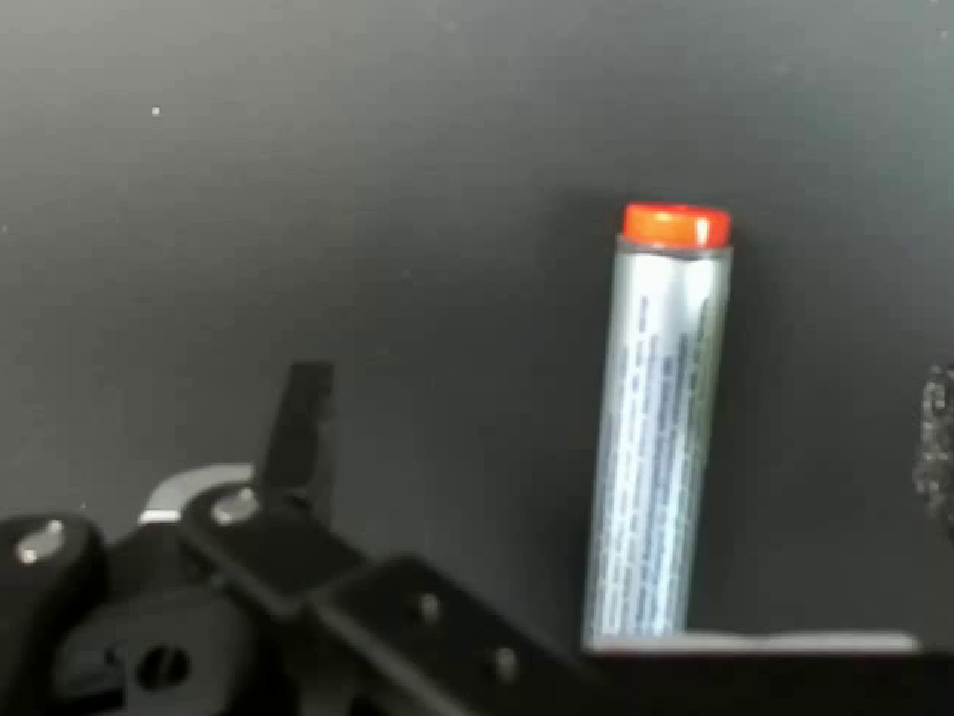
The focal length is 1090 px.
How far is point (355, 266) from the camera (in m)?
0.20
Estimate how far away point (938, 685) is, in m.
0.09
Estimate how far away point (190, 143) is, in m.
0.19
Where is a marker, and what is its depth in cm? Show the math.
Location: (659, 419)
Endpoints: (601, 421), (712, 431)
Size in pixels = sqrt((712 - 601)**2 + (431 - 421)**2) = 111 px
Actual size ~ 1.8 cm
Depth = focal length * actual size / size in pixels = 1090 * 1.8 / 111 = 17.7 cm
